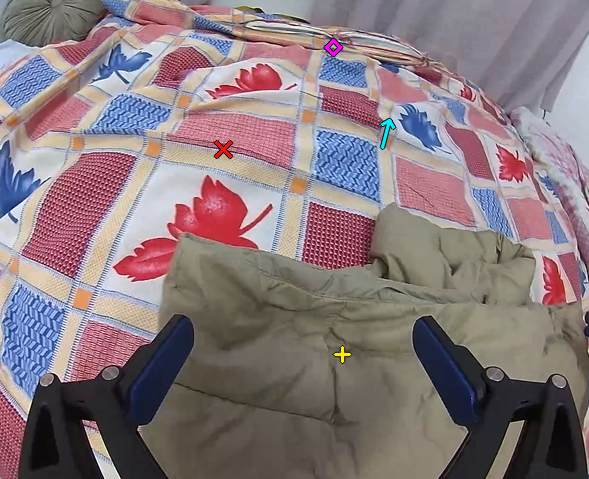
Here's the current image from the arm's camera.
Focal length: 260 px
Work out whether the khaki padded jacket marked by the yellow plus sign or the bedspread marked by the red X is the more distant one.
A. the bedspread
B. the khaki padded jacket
A. the bedspread
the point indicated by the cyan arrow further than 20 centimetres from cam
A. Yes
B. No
A. Yes
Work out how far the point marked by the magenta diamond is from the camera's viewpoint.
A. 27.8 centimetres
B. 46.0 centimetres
B. 46.0 centimetres
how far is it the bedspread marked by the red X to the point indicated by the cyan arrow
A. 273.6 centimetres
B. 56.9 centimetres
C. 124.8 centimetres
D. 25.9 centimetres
D. 25.9 centimetres
